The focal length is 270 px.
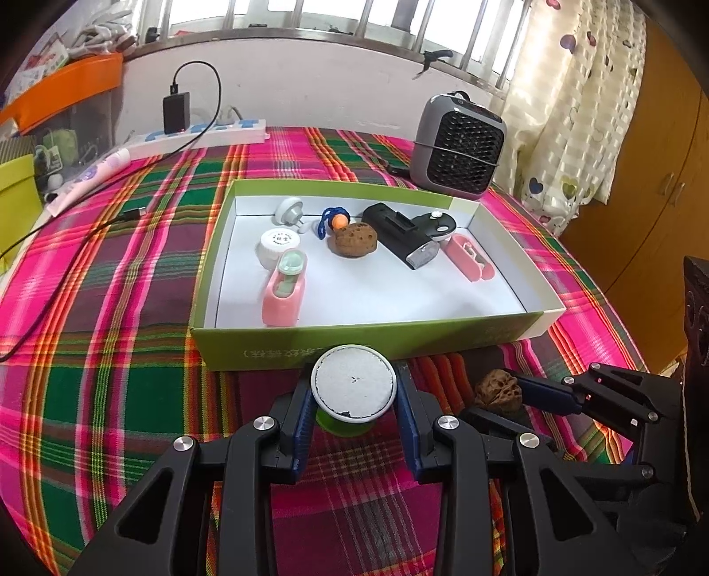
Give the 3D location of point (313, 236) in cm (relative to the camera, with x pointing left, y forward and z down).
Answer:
(3.3, 20.9, -5.1)

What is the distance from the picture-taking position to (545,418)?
5.55 inches

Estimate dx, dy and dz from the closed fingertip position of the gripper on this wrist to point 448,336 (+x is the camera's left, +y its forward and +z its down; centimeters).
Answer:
(-5.1, 1.0, -1.6)

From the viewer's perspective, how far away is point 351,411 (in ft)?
0.316

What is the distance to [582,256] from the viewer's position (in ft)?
2.487

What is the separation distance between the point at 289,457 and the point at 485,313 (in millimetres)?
176

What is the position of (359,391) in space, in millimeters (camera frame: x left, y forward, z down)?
(-2, 102, 35)

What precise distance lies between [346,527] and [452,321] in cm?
11.0

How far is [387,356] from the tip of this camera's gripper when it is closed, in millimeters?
22

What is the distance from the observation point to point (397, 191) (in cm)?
22.8

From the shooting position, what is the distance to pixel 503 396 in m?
0.117

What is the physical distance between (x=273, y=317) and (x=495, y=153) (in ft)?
1.076

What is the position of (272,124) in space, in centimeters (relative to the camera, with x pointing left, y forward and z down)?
(17.5, 47.5, -37.7)

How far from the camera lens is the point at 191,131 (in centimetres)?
30.4

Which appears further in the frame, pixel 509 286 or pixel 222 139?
pixel 222 139

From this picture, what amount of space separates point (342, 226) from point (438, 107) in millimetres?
202

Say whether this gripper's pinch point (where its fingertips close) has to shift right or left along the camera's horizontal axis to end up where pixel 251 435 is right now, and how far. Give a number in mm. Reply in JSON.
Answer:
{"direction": "left", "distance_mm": 31}

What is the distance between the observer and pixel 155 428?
96 mm

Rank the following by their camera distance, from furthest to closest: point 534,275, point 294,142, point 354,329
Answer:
point 294,142
point 534,275
point 354,329

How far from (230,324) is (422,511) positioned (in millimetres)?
140

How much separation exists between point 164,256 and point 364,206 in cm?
17.1

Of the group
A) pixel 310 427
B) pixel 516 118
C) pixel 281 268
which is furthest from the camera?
pixel 516 118

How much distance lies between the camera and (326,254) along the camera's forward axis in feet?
0.650

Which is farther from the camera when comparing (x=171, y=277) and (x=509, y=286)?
(x=509, y=286)

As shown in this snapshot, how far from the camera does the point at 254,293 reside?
16.1 centimetres

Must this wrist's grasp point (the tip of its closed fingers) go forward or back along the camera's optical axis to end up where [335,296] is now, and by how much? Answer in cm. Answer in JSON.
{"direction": "forward", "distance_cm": 4.4}

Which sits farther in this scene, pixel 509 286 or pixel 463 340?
pixel 509 286
